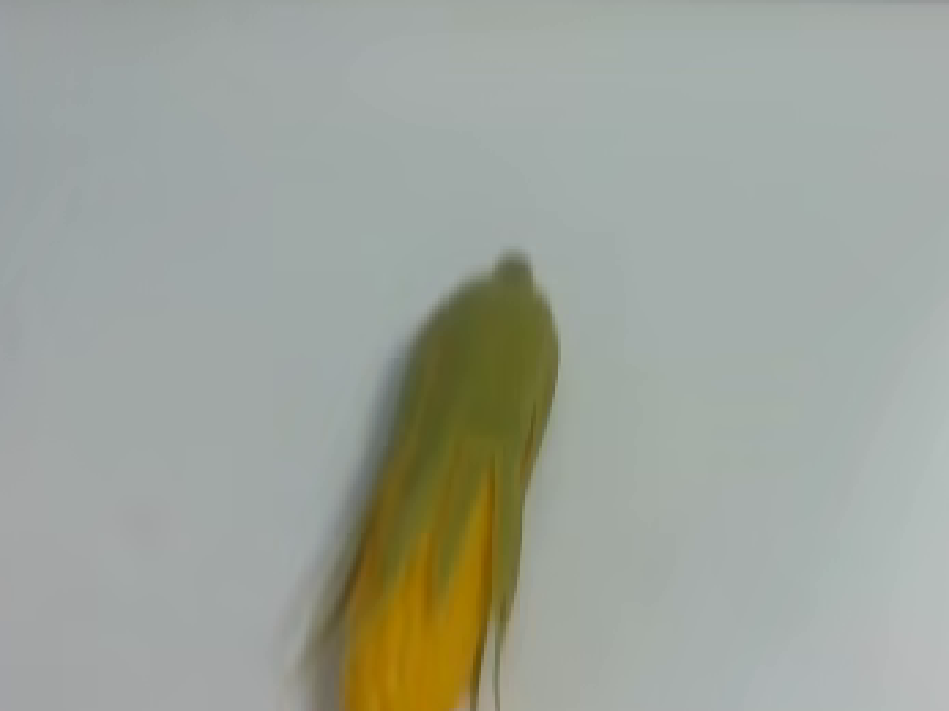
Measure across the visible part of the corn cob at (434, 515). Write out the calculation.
Real size ≈ 4.8 cm
Edges: (369, 494), (520, 544)
Apparent size = √((520 - 369)² + (544 - 494)²) = 159 px
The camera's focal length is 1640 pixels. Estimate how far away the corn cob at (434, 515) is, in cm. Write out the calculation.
Distance = focal length × real size / apparent size = 1640 × 4.8 / 159 = 49.5 cm
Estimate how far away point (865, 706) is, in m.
0.49
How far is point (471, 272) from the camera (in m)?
0.61
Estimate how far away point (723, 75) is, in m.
0.70
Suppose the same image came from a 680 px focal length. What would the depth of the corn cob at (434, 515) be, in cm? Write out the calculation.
Distance = focal length × real size / apparent size = 680 × 4.8 / 159 = 20.5 cm
